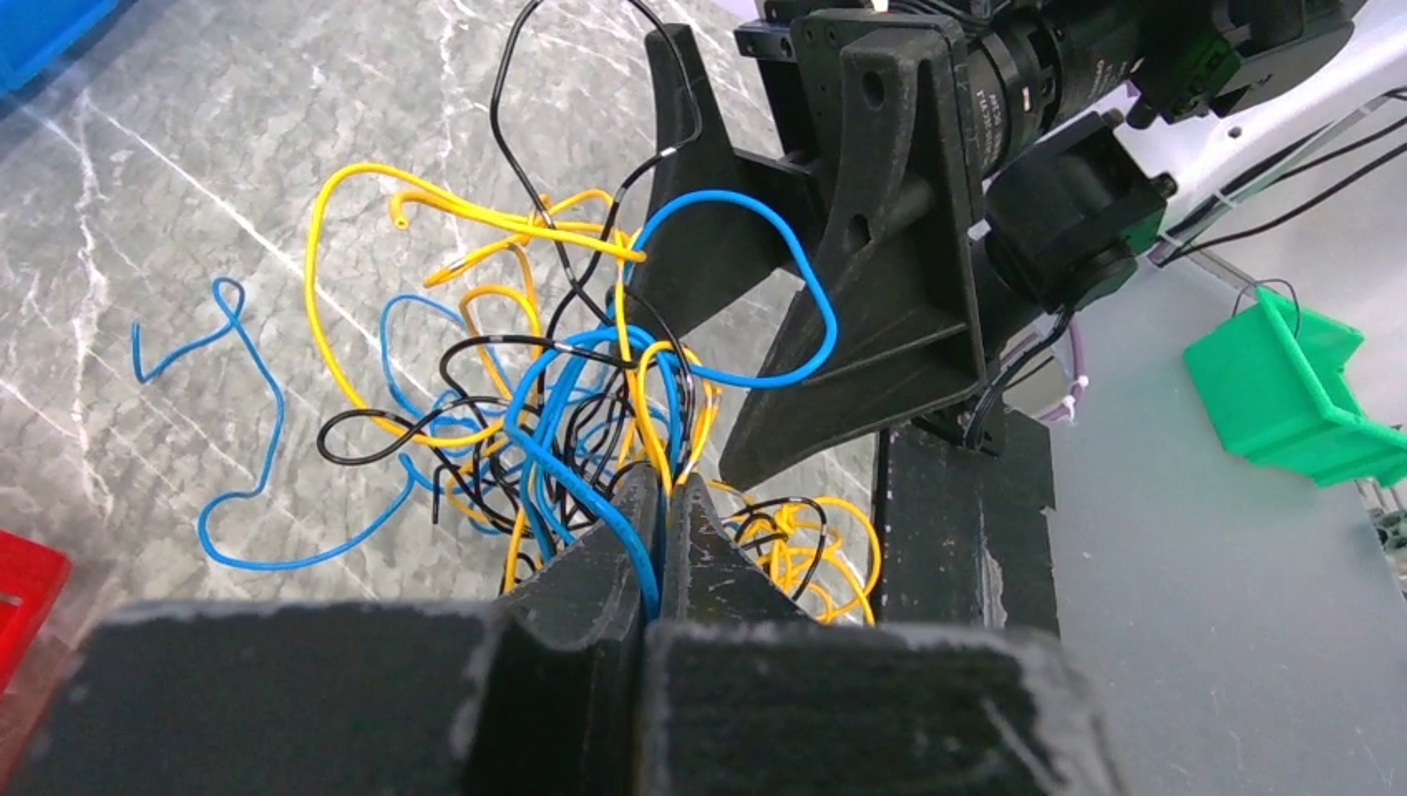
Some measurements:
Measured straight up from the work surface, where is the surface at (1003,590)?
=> approximately 0 mm
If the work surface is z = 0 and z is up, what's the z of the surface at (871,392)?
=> approximately 146 mm
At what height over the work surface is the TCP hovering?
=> approximately 160 mm
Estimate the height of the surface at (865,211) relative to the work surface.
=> approximately 191 mm
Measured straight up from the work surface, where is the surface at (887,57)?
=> approximately 221 mm
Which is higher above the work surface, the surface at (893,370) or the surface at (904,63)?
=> the surface at (904,63)
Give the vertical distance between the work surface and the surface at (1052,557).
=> approximately 0 mm
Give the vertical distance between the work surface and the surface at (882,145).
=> approximately 205 mm
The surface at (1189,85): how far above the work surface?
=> approximately 221 mm
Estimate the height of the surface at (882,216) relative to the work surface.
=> approximately 194 mm
